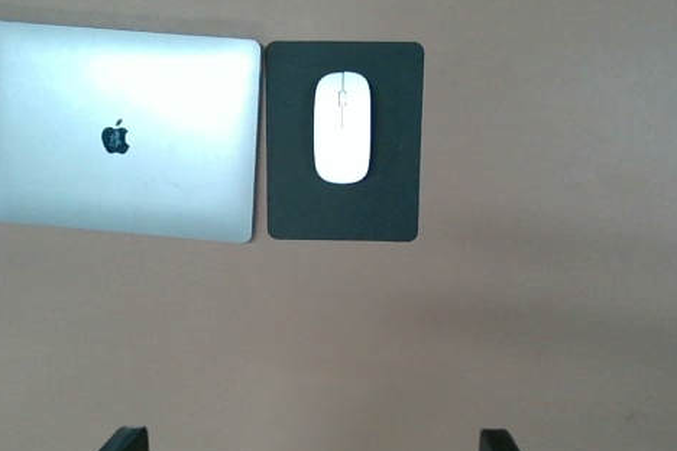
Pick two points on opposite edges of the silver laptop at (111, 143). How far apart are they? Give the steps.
True span ≈ 20.8 cm
Edge pixels: (105, 229), (119, 31)
Apparent span = √((119 - 105)² + (229 - 31)²) = 198 px
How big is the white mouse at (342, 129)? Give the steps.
True span ≈ 11.2 cm
Edge pixels: (342, 72), (342, 182)
Apparent span = 182 - 72 = 110 px
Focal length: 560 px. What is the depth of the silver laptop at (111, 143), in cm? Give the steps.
Distance from the camera = focal length · true span / apparent span = 560 · 20.8 / 198 = 58.8 cm
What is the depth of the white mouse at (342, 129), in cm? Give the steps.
Distance from the camera = focal length · true span / apparent span = 560 · 11.2 / 110 = 57.0 cm
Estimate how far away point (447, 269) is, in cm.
61.6
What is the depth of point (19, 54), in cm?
57.7
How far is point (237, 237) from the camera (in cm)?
60.8
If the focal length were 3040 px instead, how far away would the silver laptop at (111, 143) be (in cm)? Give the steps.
Distance from the camera = focal length · true span / apparent span = 3040 · 20.8 / 198 = 319.4 cm
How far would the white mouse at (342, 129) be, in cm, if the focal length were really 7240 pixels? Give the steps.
Distance from the camera = focal length · true span / apparent span = 7240 · 11.2 / 110 = 737.2 cm
